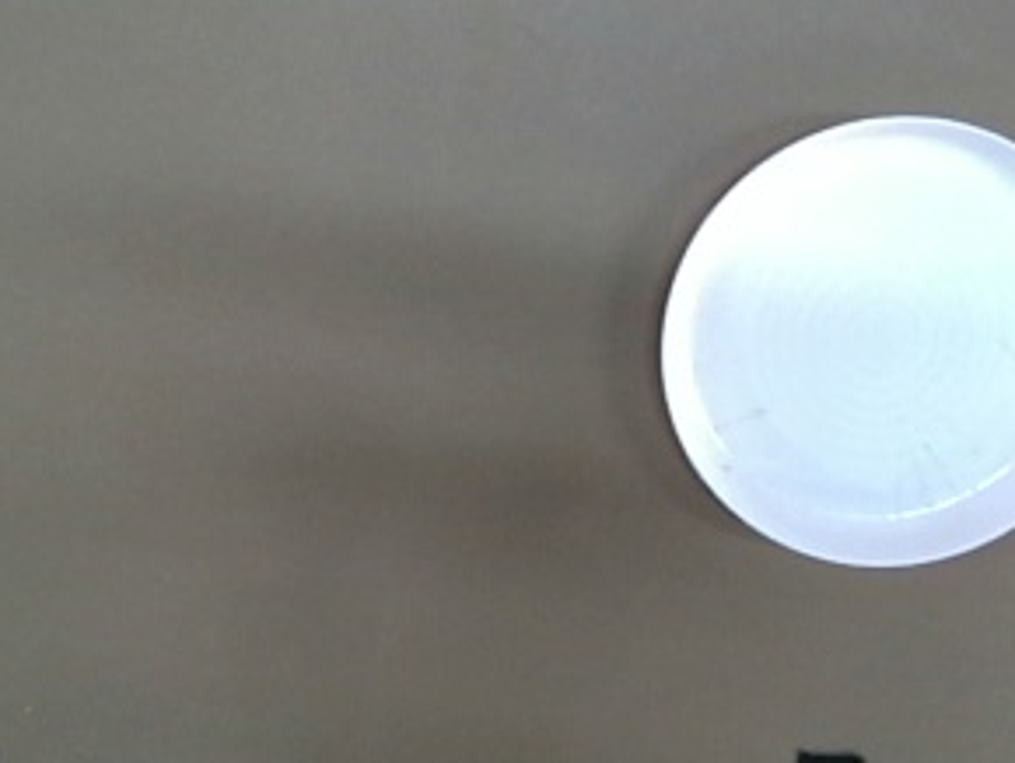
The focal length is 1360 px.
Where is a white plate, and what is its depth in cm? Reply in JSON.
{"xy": [897, 313], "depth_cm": 55.2}
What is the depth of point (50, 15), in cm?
54.0
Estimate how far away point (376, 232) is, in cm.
55.5
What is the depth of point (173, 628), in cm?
59.0
